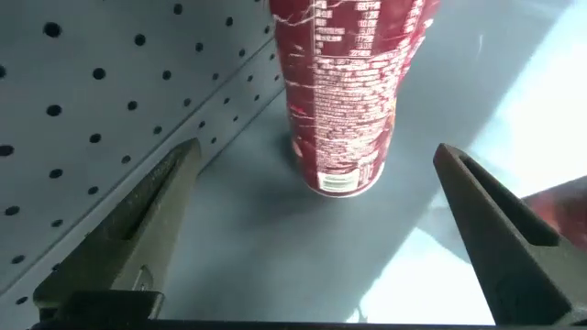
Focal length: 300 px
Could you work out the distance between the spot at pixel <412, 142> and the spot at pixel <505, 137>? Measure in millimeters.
roughly 72 millimeters

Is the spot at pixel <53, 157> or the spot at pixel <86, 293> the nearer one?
Pretty sure it's the spot at pixel <86, 293>.

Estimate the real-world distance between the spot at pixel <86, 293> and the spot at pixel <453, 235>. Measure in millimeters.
About 208 millimeters.

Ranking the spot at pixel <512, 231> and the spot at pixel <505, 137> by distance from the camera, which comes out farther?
The spot at pixel <505, 137>.

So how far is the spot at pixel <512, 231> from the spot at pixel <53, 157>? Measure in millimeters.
My estimate is 187 millimeters.

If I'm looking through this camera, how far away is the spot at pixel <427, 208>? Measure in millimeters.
Approximately 212 millimeters.

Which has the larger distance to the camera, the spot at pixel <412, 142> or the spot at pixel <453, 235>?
The spot at pixel <412, 142> is further.

